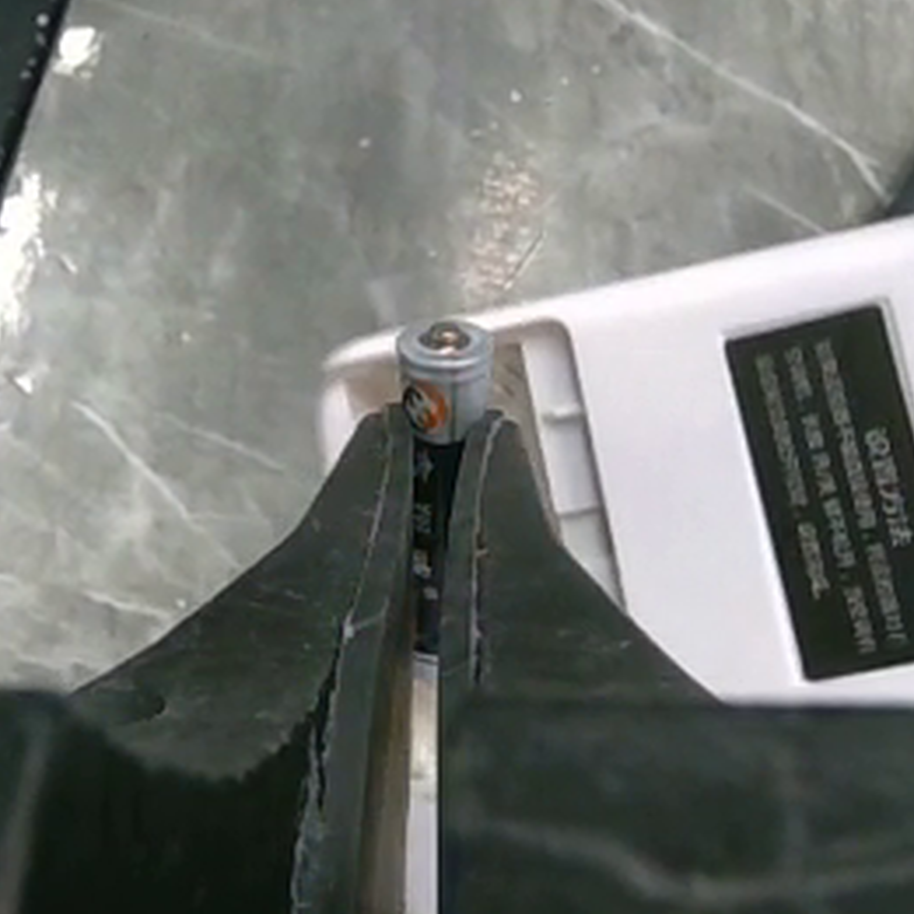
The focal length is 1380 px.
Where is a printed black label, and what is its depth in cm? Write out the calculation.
Pixel: (821, 383)
Opposite edges: (803, 326), (888, 666)
Size in the image = sqrt((888 - 803)^2 + (666 - 326)^2) = 350 px
True size ≈ 3.6 cm
Distance = focal length * true size / size in the image = 1380 * 3.6 / 350 = 14.2 cm
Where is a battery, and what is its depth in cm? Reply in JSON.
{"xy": [446, 362], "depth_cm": 14.1}
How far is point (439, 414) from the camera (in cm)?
14.1
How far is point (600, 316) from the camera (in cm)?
15.3
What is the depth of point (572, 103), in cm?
37.7
